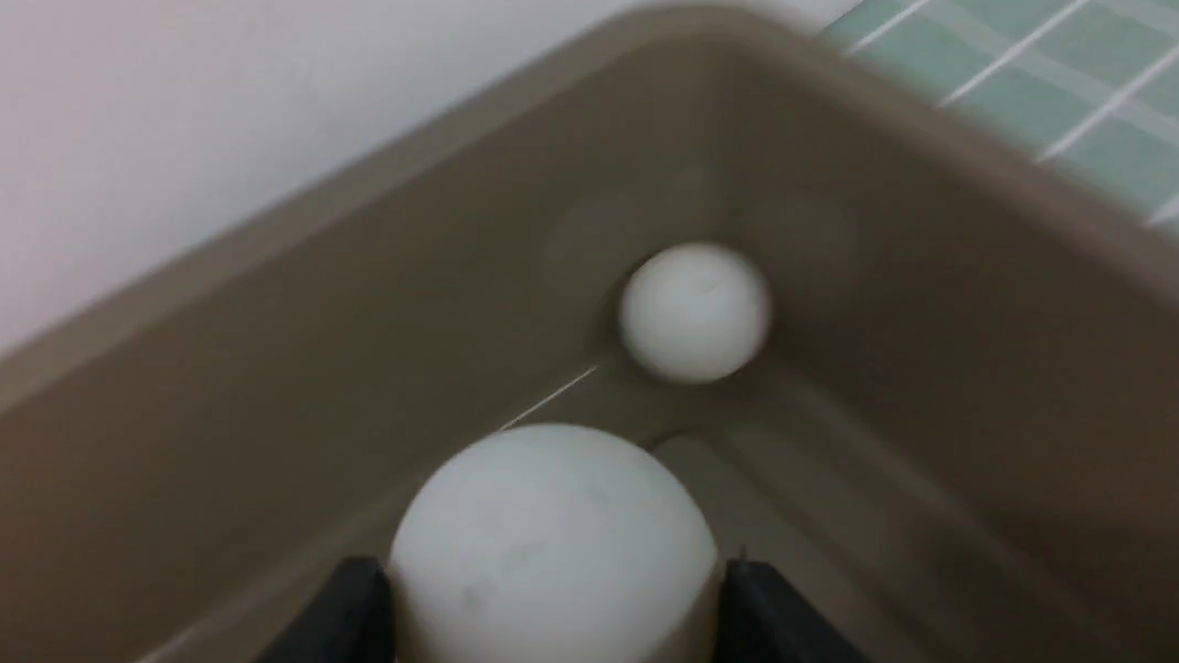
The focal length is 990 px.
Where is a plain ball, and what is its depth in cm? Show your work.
Position in the image: (552, 565)
Opposite edges: (394, 588), (713, 603)
Apparent size = √((713 − 394)² + (603 − 588)²) = 319 px
True size ≈ 3.6 cm
Depth = focal length × true size ÷ apparent size = 990 × 3.6 ÷ 319 = 11.2 cm
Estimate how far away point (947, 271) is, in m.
0.239
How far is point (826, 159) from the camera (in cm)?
25.9
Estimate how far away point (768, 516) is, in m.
0.274
